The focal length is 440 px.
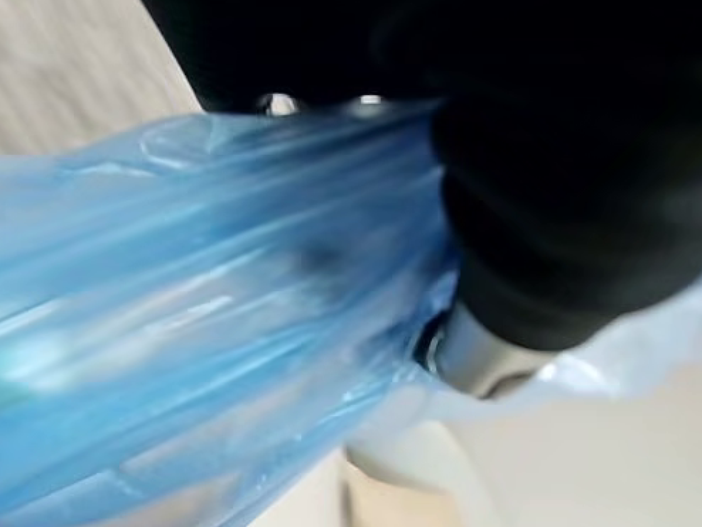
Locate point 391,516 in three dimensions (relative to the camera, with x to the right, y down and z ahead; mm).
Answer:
(77, 487, 821)

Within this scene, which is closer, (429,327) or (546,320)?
(546,320)

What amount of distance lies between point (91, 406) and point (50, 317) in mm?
22

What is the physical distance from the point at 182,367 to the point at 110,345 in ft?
0.052

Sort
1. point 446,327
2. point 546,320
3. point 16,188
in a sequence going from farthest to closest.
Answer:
point 16,188
point 446,327
point 546,320

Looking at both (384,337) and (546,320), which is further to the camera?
(384,337)

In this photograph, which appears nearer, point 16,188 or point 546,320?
point 546,320

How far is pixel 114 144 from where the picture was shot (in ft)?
0.419

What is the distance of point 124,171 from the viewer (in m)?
0.114

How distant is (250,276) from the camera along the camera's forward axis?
0.100 meters

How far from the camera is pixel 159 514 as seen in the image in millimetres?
110

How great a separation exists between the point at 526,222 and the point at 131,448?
0.097m

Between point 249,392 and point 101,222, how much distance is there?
0.051 meters

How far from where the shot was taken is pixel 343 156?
10.0 centimetres

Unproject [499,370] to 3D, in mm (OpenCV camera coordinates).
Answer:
(29, 21, 84)

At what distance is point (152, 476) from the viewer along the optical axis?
10.6cm

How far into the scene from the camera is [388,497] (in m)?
0.846

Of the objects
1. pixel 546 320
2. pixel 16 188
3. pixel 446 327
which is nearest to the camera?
pixel 546 320

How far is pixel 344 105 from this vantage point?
97 millimetres

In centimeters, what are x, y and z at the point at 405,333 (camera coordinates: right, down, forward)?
(1.3, 1.6, 10.0)

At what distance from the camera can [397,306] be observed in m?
0.098

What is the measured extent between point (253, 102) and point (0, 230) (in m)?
0.071
